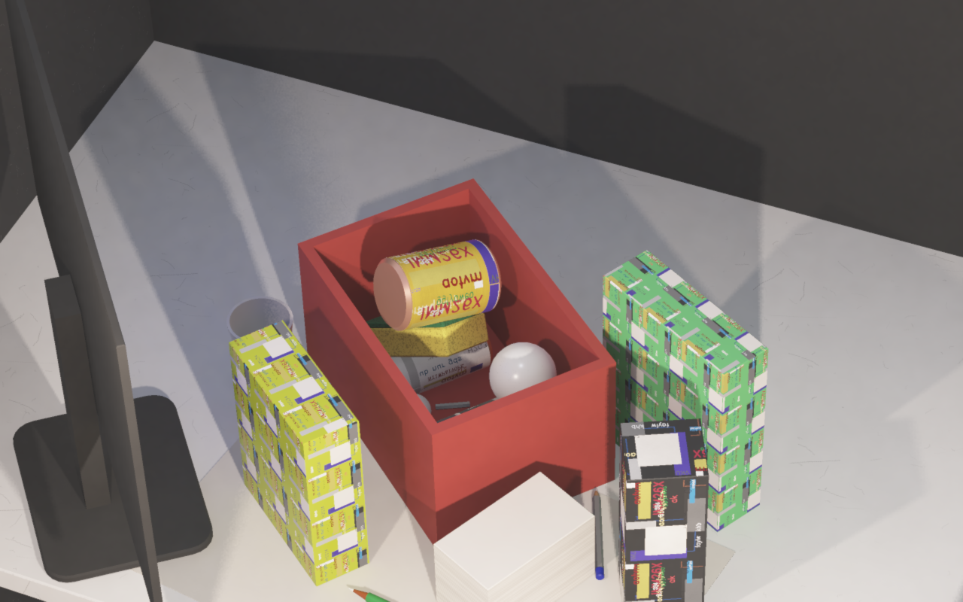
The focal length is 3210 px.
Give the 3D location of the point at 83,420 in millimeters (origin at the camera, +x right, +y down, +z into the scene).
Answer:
(-386, 116, 3121)

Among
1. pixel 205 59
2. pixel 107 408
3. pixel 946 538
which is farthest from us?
pixel 205 59

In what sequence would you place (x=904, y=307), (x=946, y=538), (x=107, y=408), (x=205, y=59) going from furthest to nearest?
(x=205, y=59), (x=904, y=307), (x=946, y=538), (x=107, y=408)

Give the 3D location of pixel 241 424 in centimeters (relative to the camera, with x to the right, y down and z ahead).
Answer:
(-23.7, 12.1, 316.5)

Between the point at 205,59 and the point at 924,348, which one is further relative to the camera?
the point at 205,59

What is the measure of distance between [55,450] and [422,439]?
1.374 ft

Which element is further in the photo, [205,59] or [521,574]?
[205,59]

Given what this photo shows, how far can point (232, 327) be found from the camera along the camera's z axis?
3.29 m

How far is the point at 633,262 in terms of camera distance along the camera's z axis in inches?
123.35

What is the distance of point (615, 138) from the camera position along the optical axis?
3538 millimetres

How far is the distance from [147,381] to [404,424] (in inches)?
13.99

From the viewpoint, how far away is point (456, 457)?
10.135 ft

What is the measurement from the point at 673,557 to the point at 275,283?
631mm

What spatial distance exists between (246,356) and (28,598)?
2.825 feet

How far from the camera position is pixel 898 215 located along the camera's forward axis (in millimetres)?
3445

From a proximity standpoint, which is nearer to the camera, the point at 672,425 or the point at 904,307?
the point at 672,425

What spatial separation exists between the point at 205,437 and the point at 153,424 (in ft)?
0.18

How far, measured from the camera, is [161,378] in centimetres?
335.0

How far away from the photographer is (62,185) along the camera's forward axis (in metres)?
2.90

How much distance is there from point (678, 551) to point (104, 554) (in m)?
0.57

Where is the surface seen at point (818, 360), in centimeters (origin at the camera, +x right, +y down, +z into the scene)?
(35.1, 6.2, 334.5)

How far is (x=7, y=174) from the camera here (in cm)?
347.2

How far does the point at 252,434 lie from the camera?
314.2cm
